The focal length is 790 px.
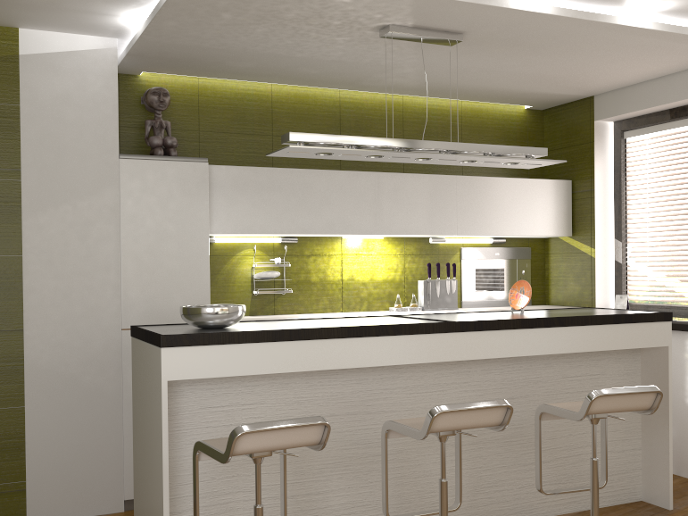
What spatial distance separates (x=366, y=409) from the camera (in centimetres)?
396

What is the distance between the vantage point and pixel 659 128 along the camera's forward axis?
224 inches

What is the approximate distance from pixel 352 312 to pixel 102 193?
205 cm

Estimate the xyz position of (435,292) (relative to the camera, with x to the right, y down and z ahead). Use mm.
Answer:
(677, 254, 5866)

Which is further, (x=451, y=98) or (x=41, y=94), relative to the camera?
(x=451, y=98)

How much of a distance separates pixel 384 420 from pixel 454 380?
1.50ft

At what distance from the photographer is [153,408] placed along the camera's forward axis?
3.44 meters

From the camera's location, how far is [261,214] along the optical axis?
5.08 meters

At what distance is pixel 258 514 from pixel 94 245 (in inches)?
83.2

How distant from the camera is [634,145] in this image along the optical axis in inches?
233

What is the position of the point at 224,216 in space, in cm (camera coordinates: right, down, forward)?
(-76, -26, 498)

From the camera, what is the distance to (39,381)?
171 inches

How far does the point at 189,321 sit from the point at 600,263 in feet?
11.7

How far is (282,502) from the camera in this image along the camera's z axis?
10.8 feet

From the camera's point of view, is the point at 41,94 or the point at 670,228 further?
the point at 670,228

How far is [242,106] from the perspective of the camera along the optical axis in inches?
212

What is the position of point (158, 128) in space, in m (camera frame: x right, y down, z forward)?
(-1.17, -0.82, 4.97)

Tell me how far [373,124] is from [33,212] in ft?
8.35

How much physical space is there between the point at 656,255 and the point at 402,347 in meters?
2.77

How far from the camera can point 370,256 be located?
5.80 m

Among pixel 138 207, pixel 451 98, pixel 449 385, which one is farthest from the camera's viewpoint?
pixel 451 98

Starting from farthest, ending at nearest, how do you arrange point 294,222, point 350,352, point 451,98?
point 451,98 > point 294,222 > point 350,352

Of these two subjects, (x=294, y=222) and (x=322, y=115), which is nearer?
(x=294, y=222)
